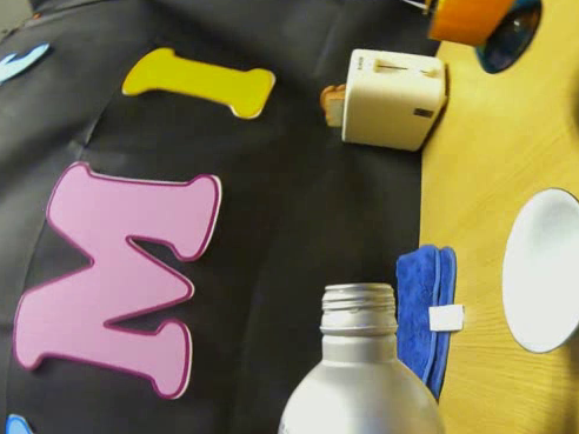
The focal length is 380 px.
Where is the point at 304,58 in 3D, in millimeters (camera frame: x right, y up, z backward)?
(14, 392, -750)

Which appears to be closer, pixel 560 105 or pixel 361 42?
pixel 560 105

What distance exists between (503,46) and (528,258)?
0.126 meters

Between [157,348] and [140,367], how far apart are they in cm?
4.2

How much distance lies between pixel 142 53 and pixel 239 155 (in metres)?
0.431

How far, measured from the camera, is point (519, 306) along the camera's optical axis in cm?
14.8

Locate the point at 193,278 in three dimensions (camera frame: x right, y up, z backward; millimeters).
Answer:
(-148, -99, -555)

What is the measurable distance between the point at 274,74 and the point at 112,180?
39.2cm

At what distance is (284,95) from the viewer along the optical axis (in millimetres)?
724

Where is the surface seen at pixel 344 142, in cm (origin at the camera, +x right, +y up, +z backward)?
(9.5, 15.9, -68.6)

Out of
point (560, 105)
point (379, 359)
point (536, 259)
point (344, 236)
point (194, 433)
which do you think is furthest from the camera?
point (344, 236)

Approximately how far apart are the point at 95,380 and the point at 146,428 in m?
0.113

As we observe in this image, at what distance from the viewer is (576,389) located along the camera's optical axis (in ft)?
0.433

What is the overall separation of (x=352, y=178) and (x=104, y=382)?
55.6 cm

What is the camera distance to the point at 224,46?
0.774m

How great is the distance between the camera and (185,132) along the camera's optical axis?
679mm

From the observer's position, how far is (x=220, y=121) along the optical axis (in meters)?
0.691

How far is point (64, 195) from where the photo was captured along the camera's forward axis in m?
0.617

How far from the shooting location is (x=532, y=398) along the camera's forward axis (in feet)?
0.559

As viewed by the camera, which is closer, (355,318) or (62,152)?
(355,318)

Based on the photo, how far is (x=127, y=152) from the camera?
66.4 cm

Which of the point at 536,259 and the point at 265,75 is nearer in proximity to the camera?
the point at 536,259

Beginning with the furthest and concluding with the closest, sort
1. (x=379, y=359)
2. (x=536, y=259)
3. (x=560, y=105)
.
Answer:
(x=560, y=105)
(x=536, y=259)
(x=379, y=359)
